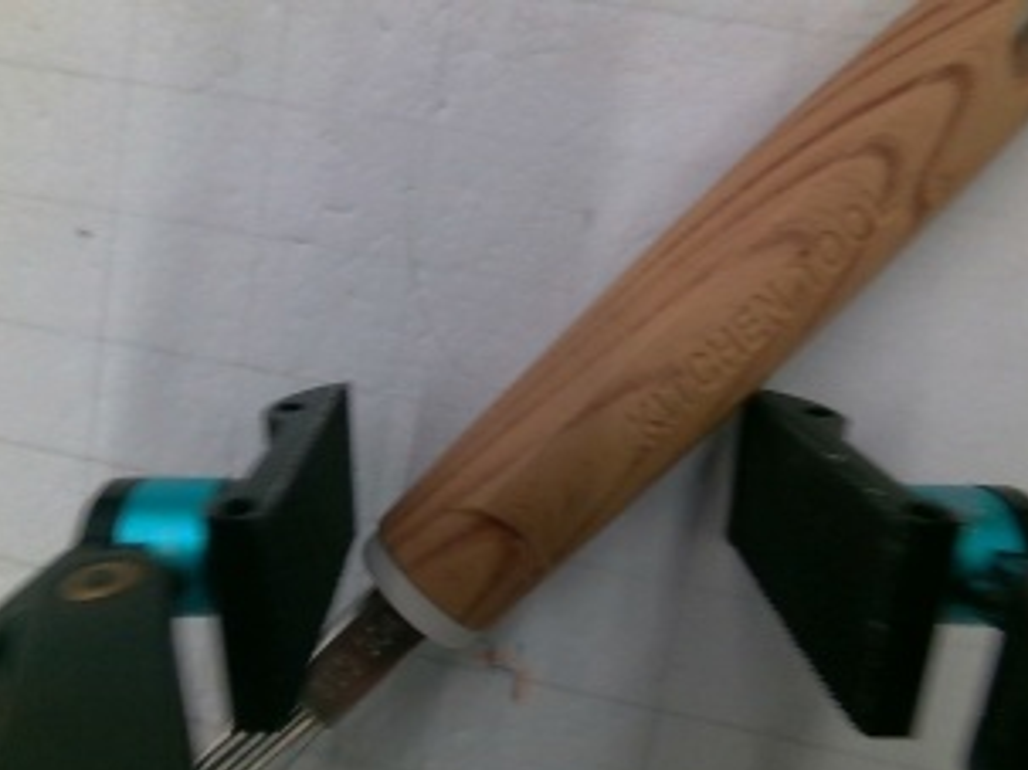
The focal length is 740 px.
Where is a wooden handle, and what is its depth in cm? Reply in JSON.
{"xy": [812, 212], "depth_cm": 8.1}
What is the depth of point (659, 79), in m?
0.097
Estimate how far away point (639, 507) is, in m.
0.101
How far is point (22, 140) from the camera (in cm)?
11.0
